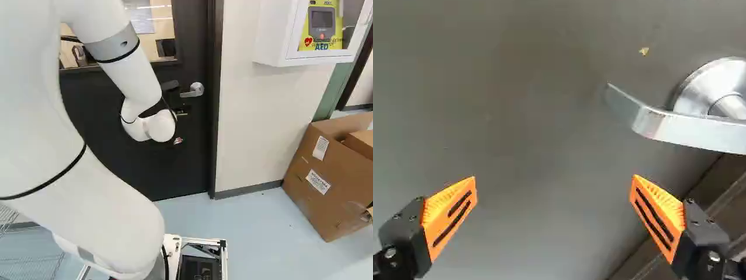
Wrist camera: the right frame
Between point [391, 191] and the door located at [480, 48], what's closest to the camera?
The door located at [480, 48] is in front.
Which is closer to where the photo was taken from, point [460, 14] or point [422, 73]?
The nearer one is point [460, 14].
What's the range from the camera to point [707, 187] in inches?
The depth is 11.1 inches.
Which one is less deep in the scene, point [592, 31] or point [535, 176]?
Should be point [592, 31].
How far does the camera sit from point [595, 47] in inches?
Roughly 7.1 inches.
